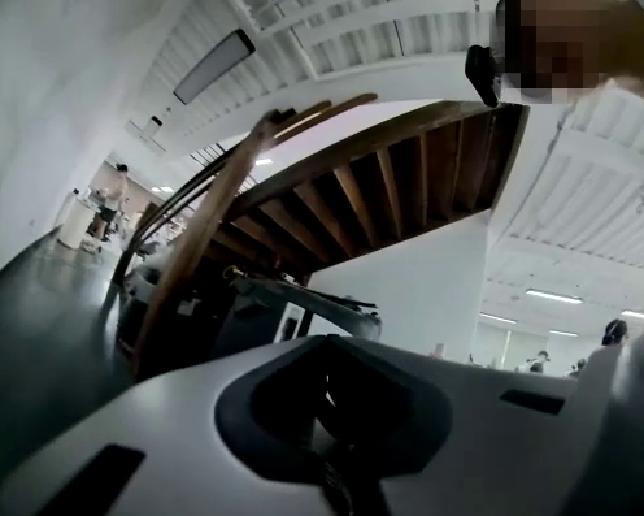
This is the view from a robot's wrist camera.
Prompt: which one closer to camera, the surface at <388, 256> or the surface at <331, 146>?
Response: Pretty sure it's the surface at <331, 146>.

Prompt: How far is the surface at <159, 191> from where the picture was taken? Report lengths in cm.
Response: Depth: 473 cm.

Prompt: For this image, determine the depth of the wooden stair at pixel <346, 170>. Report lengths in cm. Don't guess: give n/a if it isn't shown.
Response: Somewhere near 118 cm.

